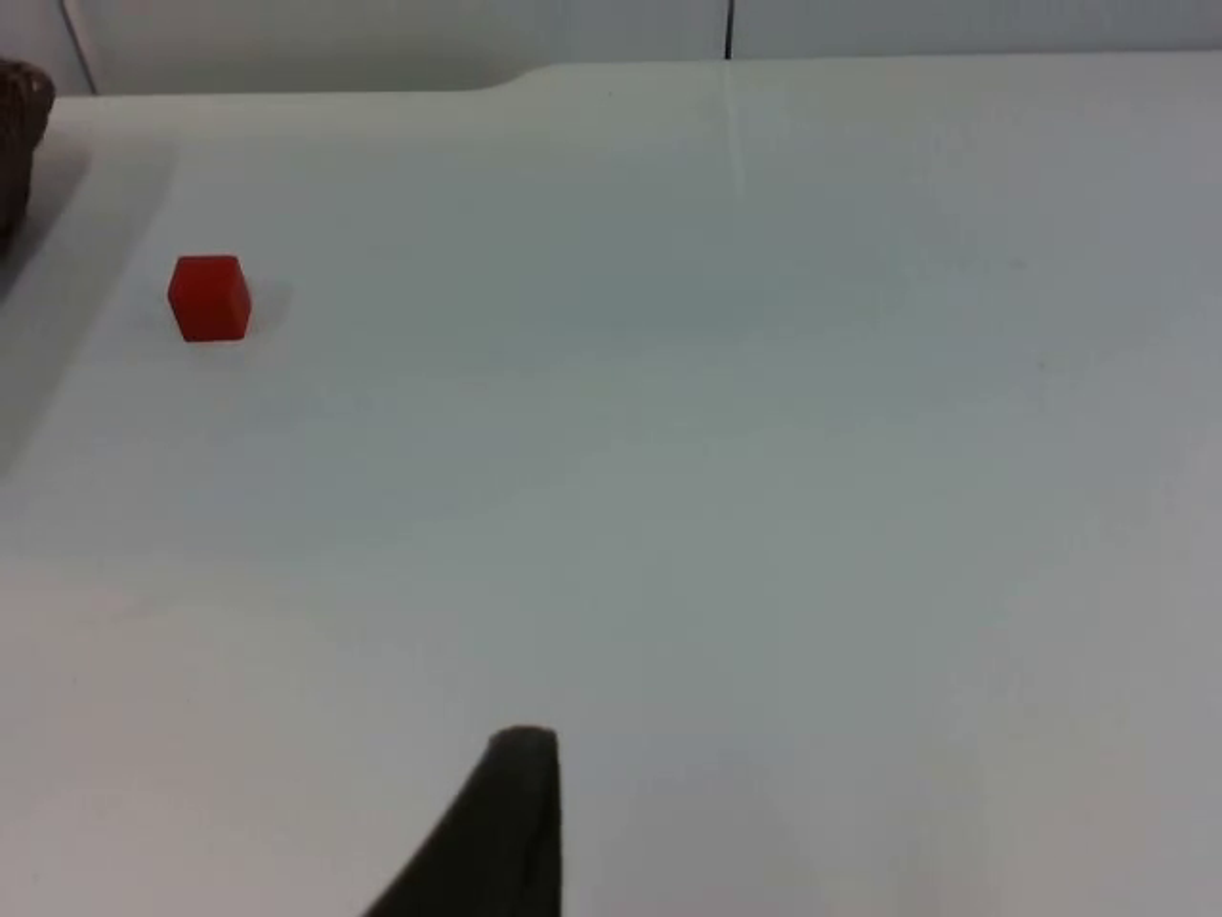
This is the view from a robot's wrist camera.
To grasp the small red block at column 210, row 297, the gripper must open about 3.7 cm.
The distance from the camera to the small red block at column 210, row 297 is 55.0 cm.
In this image, the depth of the brown wicker basket at column 27, row 90 is roughly 58.5 cm.
